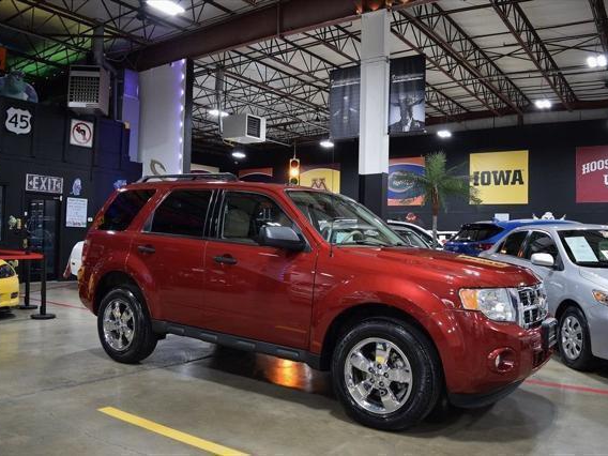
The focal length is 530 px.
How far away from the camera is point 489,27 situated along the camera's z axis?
1481cm

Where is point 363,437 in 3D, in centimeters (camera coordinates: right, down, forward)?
(38, 135, 345)

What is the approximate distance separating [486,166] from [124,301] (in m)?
20.6

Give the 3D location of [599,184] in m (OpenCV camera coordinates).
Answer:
(11.27, -1.65, 20.49)

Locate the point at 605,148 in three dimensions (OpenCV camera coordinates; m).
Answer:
(11.53, -3.05, 20.61)

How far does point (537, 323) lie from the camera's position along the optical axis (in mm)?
3723

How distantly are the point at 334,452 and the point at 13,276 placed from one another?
6.34 metres

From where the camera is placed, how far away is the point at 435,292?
3375mm

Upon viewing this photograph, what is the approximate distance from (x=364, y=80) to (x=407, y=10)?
3.58 m

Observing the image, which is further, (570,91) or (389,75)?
(570,91)

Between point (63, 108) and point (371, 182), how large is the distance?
27.5 feet

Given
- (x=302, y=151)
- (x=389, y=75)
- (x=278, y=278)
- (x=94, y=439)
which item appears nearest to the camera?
(x=94, y=439)

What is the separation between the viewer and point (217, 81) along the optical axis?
18.0 metres

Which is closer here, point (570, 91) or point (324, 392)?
point (324, 392)

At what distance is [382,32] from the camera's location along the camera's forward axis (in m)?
11.1

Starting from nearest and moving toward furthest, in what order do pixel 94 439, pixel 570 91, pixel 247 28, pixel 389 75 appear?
pixel 94 439, pixel 389 75, pixel 247 28, pixel 570 91

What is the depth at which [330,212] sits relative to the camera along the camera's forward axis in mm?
4397

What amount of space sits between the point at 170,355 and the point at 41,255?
11.3ft

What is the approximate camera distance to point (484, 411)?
4.07 meters

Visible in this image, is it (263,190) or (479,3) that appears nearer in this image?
(263,190)

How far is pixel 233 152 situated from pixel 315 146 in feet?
16.1

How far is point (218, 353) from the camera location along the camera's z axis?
5618 mm

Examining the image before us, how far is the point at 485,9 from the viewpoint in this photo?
13583 millimetres
